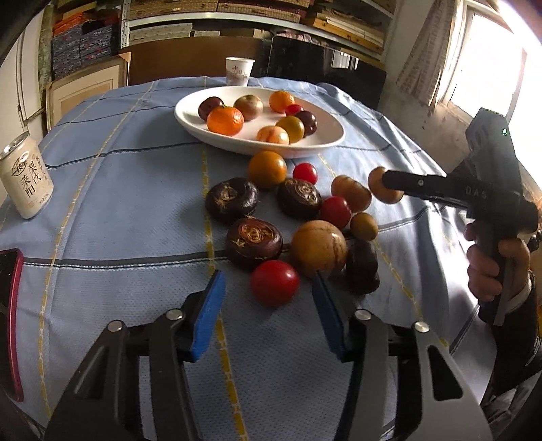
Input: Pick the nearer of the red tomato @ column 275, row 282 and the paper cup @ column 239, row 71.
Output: red tomato
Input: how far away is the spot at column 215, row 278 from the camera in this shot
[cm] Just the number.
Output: 10.6
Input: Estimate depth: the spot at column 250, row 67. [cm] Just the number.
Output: 41.8
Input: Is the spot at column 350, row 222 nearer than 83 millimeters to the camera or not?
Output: No.
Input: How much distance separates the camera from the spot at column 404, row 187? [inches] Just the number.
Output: 6.3
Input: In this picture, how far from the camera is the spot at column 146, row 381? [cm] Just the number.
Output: 8.3
